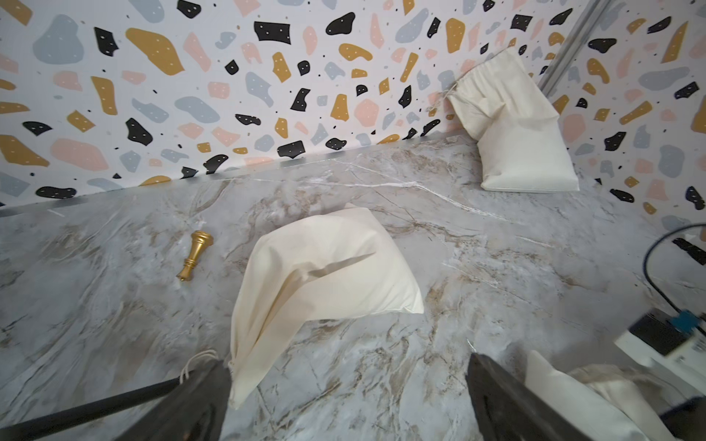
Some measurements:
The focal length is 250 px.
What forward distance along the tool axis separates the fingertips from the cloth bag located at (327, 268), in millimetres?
About 169 mm
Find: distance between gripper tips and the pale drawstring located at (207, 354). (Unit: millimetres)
About 274 mm
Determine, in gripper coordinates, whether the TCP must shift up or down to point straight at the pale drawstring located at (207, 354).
Down
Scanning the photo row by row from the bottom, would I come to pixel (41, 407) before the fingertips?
Yes
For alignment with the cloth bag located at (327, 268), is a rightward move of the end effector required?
No
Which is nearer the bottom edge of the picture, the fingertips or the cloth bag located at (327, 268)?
The fingertips
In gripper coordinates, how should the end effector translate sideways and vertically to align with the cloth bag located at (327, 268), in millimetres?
Left: 24 mm / down: 76 mm
